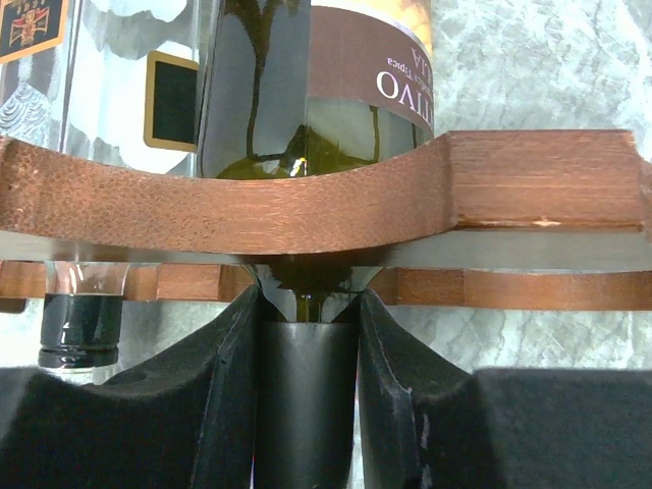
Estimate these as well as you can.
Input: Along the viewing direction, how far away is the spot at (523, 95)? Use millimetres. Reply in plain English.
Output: The distance between the lens and the spot at (523, 95) is 227 millimetres.
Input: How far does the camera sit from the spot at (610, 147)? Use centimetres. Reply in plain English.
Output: The spot at (610, 147) is at a depth of 6.4 centimetres.
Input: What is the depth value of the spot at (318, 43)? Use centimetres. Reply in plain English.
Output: The range from the camera to the spot at (318, 43) is 11.1 centimetres.
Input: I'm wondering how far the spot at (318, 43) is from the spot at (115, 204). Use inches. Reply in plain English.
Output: Between the spot at (115, 204) and the spot at (318, 43), the distance is 2.5 inches.
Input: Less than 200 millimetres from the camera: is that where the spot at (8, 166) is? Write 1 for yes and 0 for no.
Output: 1
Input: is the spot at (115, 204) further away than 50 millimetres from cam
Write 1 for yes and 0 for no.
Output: 1
